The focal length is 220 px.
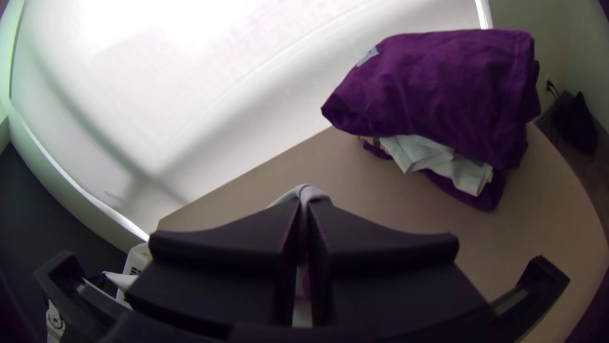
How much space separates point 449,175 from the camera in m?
0.251

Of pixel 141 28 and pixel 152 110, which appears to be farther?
pixel 152 110

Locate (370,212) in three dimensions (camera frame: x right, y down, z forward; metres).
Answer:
(0.105, 0.108, 0.329)

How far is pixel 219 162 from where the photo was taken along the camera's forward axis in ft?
2.280

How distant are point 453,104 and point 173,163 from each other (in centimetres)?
80.5

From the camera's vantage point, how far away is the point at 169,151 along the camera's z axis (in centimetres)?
64.5

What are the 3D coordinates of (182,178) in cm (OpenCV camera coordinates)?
(-46.3, 12.3, 72.6)

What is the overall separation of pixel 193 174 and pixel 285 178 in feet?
1.403

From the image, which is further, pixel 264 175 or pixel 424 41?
pixel 264 175

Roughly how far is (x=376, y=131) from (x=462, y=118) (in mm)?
126

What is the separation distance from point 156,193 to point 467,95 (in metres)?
1.033

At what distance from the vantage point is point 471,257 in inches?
7.47

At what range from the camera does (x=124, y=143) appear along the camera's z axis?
1.947 feet

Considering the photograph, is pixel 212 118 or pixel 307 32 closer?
pixel 307 32

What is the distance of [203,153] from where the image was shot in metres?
0.667

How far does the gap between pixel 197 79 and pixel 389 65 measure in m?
0.472

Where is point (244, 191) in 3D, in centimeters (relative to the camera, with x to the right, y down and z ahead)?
(-16.1, 12.2, 55.7)

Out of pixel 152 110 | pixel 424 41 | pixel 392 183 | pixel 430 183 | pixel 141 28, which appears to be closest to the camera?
pixel 424 41

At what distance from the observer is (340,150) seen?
46.1cm

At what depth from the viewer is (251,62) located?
507mm

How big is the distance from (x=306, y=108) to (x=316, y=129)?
0.073 meters

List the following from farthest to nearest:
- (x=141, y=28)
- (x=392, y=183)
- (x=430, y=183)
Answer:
(x=141, y=28) > (x=392, y=183) > (x=430, y=183)

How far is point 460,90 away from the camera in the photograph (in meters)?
0.185
